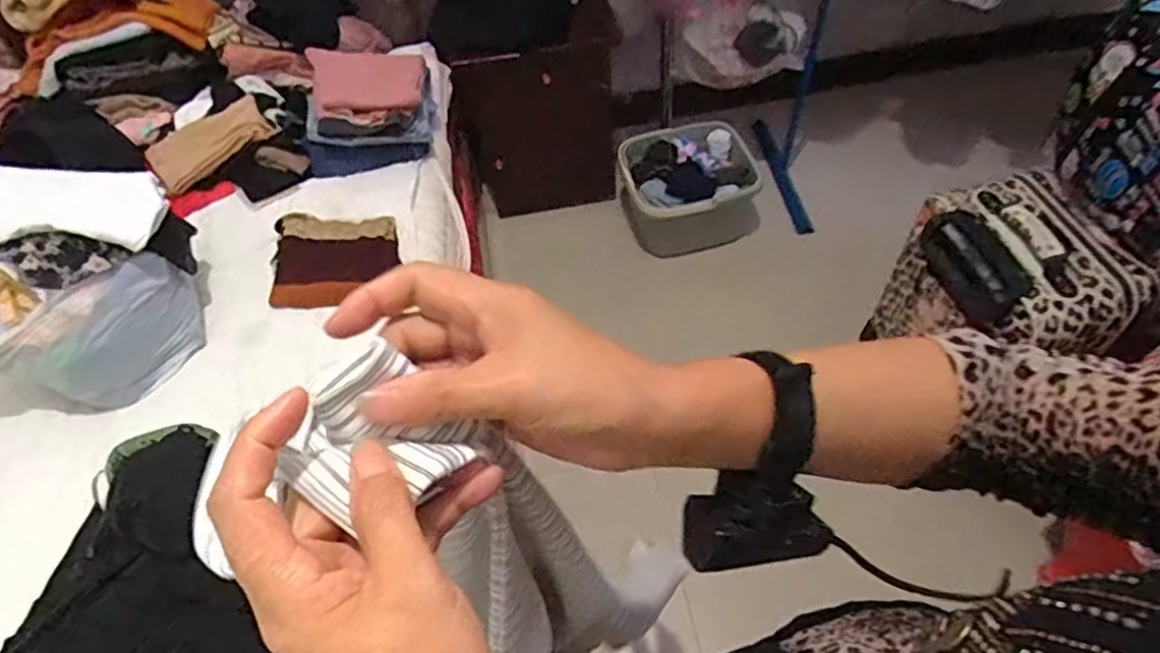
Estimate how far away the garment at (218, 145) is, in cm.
133.9
